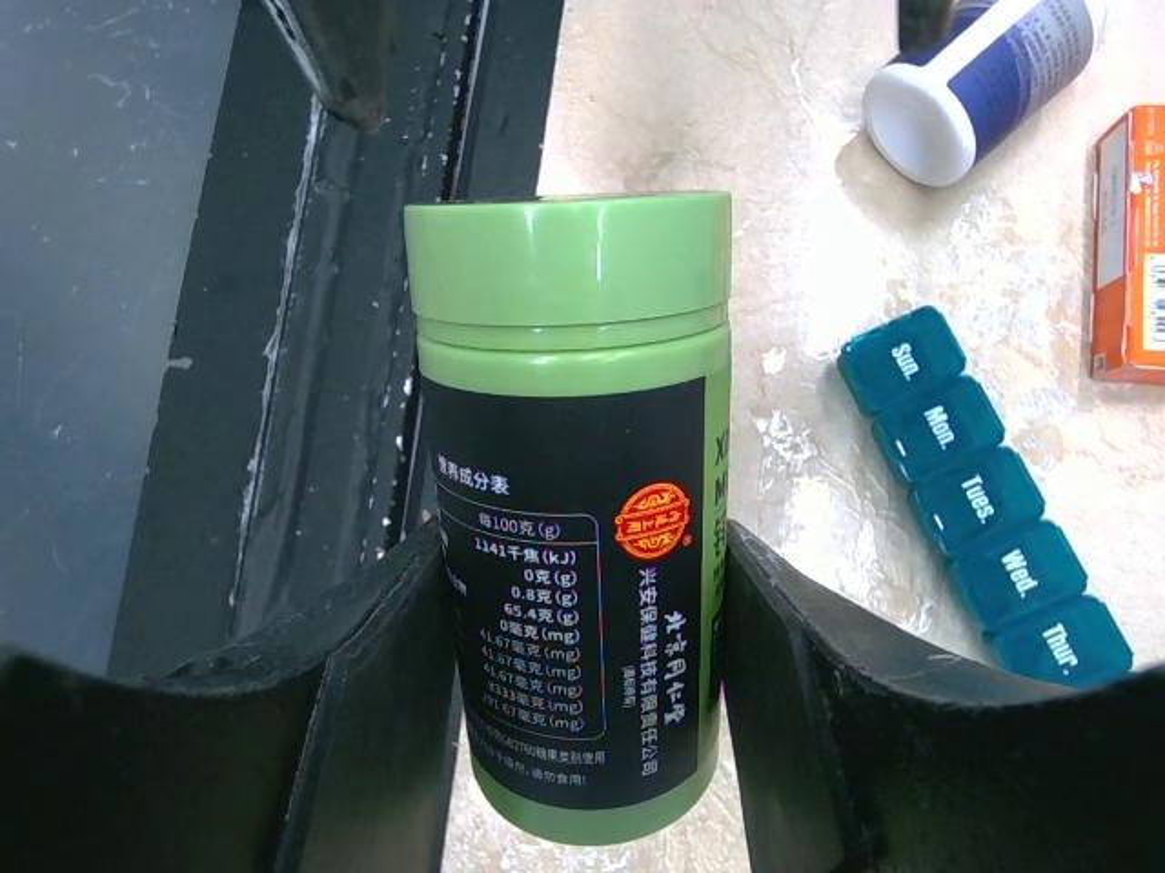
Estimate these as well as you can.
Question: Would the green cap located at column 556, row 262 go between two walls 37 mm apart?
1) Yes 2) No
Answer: 1)

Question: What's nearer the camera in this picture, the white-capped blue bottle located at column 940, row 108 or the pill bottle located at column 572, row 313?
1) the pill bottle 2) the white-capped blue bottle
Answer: 1)

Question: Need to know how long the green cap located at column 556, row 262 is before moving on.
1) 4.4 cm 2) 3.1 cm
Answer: 1)

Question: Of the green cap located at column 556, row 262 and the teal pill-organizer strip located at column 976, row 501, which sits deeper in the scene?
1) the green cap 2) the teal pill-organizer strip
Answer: 2)

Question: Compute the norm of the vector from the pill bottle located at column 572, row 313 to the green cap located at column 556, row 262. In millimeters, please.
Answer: 7 mm

